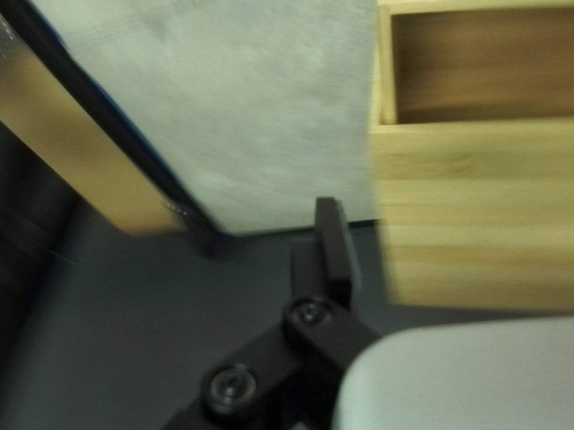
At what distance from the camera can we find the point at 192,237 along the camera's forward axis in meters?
0.639

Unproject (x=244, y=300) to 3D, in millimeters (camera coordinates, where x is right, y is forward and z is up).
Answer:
(-52, 645, -104)

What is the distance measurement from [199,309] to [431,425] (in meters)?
0.621

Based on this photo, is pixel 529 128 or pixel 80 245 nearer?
pixel 529 128

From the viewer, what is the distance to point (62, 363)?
723 mm

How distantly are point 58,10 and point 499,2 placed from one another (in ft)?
1.225

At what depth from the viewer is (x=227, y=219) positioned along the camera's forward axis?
662 mm

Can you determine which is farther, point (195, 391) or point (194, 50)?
point (195, 391)

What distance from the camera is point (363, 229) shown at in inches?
24.60

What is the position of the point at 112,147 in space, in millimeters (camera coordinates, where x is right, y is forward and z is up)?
(-196, 582, 77)

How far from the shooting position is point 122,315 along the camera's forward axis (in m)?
0.722

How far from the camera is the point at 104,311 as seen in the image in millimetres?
740

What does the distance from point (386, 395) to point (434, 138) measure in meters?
0.207

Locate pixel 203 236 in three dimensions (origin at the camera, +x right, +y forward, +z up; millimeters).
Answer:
(-105, 653, -26)

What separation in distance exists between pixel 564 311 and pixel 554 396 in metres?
0.323

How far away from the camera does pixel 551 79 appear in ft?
0.996

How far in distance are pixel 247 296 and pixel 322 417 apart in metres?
0.542

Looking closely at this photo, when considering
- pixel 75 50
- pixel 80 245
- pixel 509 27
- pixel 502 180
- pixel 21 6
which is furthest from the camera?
pixel 80 245

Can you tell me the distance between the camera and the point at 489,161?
0.859 ft

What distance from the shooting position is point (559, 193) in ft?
0.883

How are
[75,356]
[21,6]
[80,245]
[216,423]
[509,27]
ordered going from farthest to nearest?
[80,245] > [75,356] > [21,6] > [509,27] > [216,423]

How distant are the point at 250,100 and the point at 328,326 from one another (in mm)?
409

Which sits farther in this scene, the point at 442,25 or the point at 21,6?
the point at 21,6
